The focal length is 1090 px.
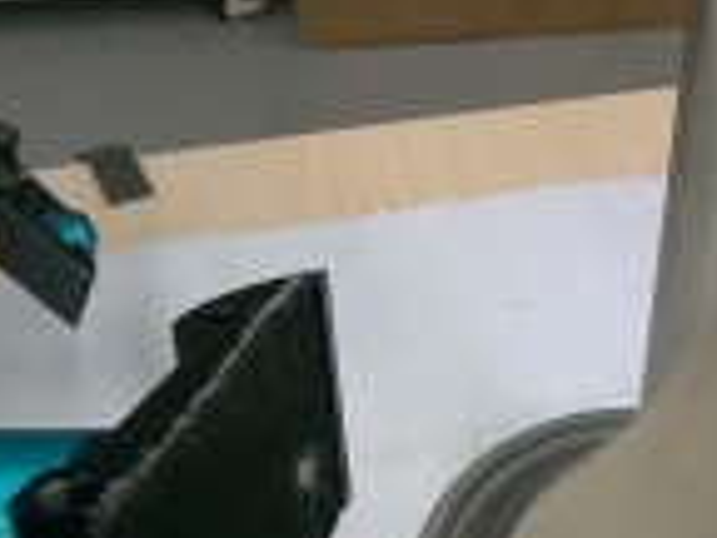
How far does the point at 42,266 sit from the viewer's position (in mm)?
372

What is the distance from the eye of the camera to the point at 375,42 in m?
1.92

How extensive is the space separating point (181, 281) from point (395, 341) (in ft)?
0.31

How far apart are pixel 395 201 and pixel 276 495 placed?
436mm

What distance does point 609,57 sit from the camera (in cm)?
186.5

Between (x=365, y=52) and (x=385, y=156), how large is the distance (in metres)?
1.39

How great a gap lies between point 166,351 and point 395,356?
85 millimetres

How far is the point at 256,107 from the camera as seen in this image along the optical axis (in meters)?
1.79

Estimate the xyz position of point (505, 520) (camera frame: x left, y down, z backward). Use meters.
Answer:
(-0.048, 0.082, -0.353)

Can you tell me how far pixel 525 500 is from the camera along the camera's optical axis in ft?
1.18

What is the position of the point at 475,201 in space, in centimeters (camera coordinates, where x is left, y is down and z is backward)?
(-5.4, -3.1, -49.6)

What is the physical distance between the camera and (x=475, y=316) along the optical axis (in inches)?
17.21

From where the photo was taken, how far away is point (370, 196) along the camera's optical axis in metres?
0.53

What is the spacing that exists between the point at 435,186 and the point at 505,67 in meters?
1.38

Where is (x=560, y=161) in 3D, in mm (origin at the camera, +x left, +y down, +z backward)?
(-102, -54, -542)

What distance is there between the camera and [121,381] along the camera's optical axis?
0.43m

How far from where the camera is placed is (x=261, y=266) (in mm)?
471
